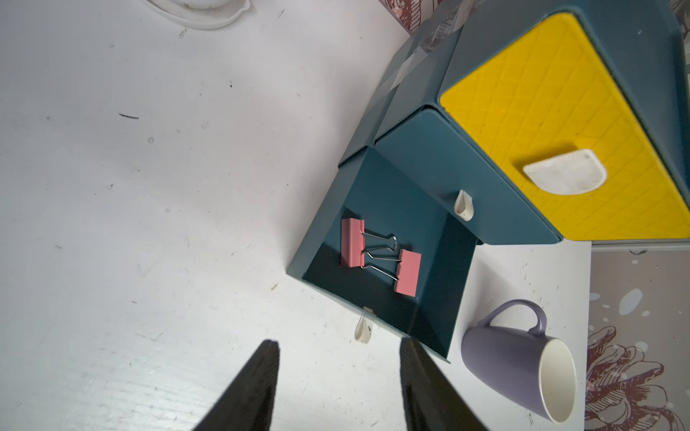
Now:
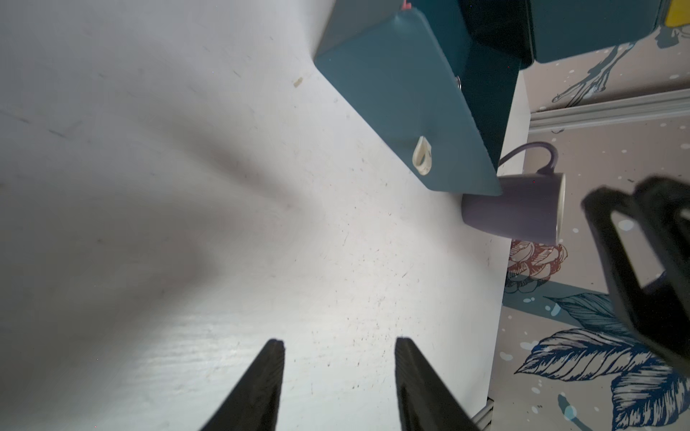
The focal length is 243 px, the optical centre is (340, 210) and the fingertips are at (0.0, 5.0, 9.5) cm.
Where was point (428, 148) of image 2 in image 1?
[368, 323]
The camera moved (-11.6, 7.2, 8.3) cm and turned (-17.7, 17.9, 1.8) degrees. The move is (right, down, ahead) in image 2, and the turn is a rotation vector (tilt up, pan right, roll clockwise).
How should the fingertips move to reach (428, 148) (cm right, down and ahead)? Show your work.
Same point in image 1: (368, 323)
Lens distortion: small
With the camera's turn undone = (368, 323) rotated by (17.7, -17.9, -1.8) degrees = (294, 241)
Parallax in x = 294 − 428 = -134 px
Pixels from centre = 294 − 340 = -46 px
Depth = (focal length × move right − pixels from centre × move ahead) ÷ parallax = (243 × (-11.6) − (-46) × 8.3) ÷ (-134) = (-2818.8 − (-381.8)) ÷ (-134) = -2437 ÷ (-134) = 18.2 cm
Right of the camera ≈ 6.6 cm
Down from the camera ≈ -4.4 cm
Offset = (right, down, depth) − fingertips = (6.6, -4.4, 18.2) − (0.0, 5.0, 9.5) = (6.6, -9.4, 8.7) cm
Is that point where the fingertips would close? no
